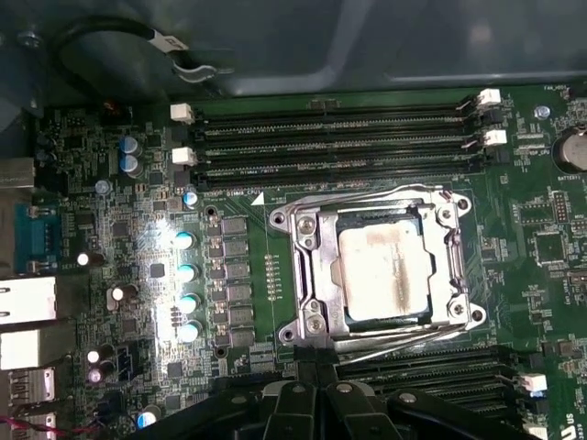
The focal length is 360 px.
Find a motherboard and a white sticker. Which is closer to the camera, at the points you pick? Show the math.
Motherboard: at (400, 229), depth ≈ 17.5 cm
White sticker: at (166, 43), depth ≈ 14.0 cm
Compare the depths: 14.0 < 17.5
Answer: white sticker
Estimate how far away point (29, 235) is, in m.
0.161
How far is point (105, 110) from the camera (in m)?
0.166
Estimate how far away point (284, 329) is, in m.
0.172
